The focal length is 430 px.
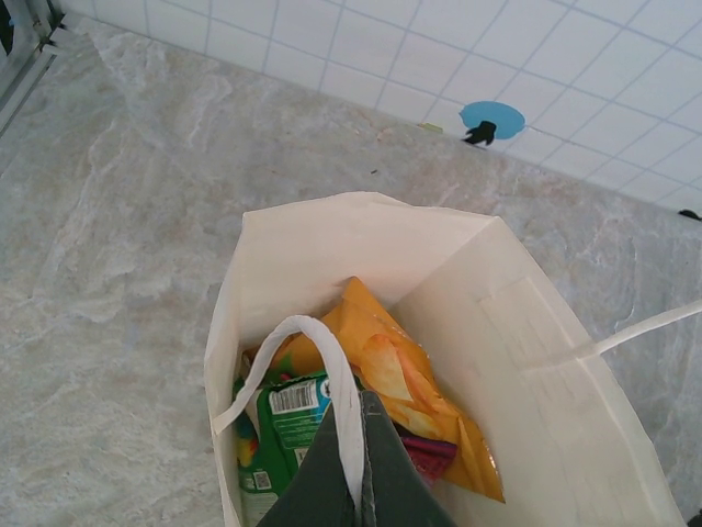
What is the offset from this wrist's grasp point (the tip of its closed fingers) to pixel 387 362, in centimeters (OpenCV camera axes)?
(2.2, 2.7, 17.2)

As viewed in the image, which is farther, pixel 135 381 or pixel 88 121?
pixel 88 121

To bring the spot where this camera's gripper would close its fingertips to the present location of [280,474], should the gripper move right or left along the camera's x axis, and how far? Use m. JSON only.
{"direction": "left", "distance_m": 0.043}

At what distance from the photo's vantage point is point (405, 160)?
544 mm

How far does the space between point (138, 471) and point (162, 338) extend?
0.107m

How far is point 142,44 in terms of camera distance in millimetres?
502

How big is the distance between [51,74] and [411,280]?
0.461m

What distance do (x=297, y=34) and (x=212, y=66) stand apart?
111 mm

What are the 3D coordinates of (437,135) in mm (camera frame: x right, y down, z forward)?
(118, -175, 578)

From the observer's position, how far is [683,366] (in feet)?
1.761

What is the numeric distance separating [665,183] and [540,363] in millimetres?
610

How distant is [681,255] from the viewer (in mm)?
620

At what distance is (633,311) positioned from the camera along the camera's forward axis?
0.549 metres

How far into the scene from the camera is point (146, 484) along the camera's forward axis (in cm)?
33.6

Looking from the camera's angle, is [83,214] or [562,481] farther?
[83,214]

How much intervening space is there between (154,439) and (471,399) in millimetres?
260

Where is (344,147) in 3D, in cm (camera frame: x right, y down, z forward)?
(-0.6, -14.4, 52.5)

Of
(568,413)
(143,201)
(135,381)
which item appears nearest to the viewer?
(568,413)

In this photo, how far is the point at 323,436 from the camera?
0.237ft

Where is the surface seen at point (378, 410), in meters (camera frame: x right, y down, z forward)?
(0.006, 0.027, 0.082)

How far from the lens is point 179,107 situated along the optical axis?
0.483 meters

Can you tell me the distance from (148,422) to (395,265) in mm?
258

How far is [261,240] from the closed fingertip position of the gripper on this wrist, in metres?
0.104

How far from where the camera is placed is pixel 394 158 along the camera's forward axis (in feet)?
1.771

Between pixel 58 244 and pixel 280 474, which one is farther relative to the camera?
pixel 58 244

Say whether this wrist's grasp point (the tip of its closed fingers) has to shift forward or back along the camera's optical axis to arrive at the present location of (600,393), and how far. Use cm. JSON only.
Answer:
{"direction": "forward", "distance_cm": 8.0}

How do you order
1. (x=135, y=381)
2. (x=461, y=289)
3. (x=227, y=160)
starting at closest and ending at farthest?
1. (x=461, y=289)
2. (x=135, y=381)
3. (x=227, y=160)
